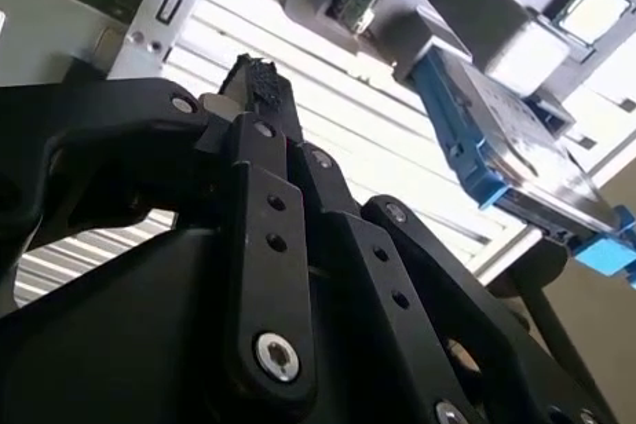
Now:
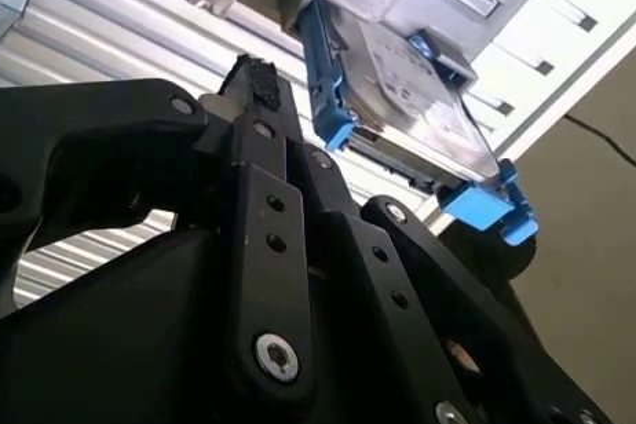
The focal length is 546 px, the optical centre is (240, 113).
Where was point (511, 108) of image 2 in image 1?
[593, 142]
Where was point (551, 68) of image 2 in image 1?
[635, 105]
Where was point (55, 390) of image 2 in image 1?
on the gripper
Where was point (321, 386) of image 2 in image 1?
on the gripper
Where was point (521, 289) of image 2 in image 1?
[553, 297]
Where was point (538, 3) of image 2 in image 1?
[628, 47]
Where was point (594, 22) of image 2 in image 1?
out of view
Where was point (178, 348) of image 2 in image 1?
on the gripper
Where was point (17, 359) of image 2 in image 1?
on the gripper
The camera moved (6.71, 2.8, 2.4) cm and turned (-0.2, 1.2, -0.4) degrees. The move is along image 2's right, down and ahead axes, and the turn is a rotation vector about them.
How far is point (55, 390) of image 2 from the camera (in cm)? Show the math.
Match in image 1: it moves with the camera, so can't triangulate
Depth: about 5.5 cm
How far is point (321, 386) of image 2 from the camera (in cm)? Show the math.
Match in image 1: it moves with the camera, so can't triangulate
Depth: about 7.0 cm
